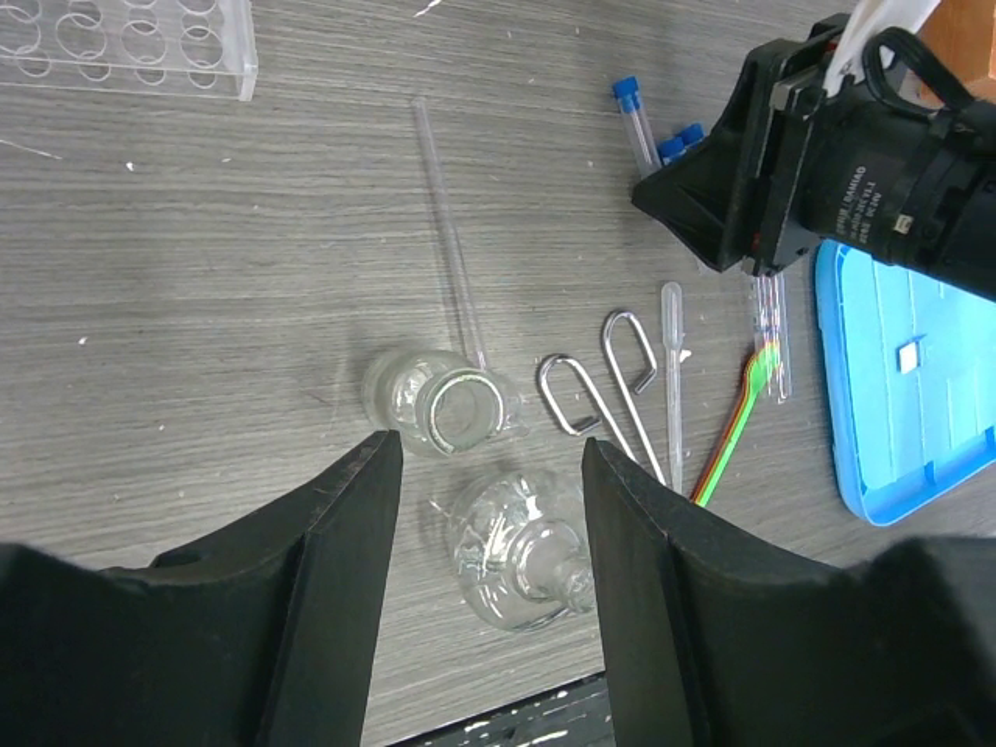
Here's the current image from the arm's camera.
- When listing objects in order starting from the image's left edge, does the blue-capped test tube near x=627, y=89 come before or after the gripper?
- after
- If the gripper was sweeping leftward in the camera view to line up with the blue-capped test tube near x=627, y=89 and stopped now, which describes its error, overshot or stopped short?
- overshot
